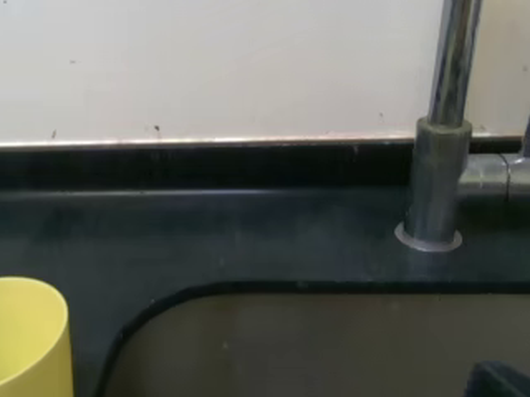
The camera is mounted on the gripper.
On which side of the faucet, left or right as the camera sees it, should a brace go so it doesn't tip when the gripper pulls it sideways?
left
Would turning the camera right reduce the error in centring the faucet?
yes
